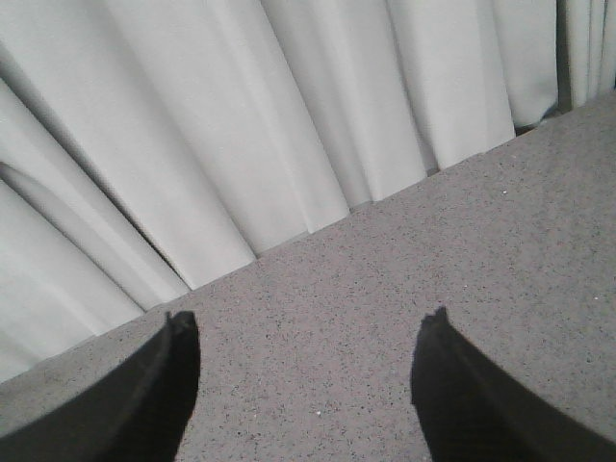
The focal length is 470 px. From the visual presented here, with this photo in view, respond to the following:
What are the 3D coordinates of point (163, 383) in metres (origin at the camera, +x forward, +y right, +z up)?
(0.086, -0.026, -0.031)

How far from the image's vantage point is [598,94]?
2.508 ft

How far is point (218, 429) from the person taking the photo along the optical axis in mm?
538

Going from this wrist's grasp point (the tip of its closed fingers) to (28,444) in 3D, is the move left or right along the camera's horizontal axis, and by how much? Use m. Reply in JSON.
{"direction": "left", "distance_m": 0.036}

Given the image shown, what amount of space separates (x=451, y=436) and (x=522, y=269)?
536mm

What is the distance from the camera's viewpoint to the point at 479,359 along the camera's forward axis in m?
0.092

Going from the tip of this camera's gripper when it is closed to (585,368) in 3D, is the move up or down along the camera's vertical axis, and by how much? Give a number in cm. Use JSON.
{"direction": "down", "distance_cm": 12.2}

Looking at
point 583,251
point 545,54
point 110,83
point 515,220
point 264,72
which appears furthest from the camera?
point 545,54

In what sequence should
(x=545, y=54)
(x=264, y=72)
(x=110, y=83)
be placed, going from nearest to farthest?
(x=110, y=83), (x=264, y=72), (x=545, y=54)

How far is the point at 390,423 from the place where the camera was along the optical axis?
0.491 meters

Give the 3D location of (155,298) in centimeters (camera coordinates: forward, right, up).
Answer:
(69.1, -22.2, -12.6)

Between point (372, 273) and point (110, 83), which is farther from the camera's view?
point (372, 273)

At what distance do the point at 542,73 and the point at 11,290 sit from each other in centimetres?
80.8

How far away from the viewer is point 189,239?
64.0 cm

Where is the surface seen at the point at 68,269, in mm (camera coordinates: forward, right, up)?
(603, -302, -72)

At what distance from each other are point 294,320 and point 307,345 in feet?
0.141

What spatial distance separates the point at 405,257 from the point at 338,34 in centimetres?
29.6

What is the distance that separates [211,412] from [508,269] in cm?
39.2

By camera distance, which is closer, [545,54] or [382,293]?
[382,293]

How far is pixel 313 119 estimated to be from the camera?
62.4 cm

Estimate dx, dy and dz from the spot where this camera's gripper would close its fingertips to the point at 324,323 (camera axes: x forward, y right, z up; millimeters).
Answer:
(481, 21, -108)

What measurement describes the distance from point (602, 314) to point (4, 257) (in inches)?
26.63

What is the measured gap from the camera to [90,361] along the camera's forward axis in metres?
0.659

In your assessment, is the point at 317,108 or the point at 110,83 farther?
the point at 317,108

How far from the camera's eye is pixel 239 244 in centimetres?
68.6

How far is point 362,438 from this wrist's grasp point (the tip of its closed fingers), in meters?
0.424

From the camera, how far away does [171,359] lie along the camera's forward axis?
3.52 inches
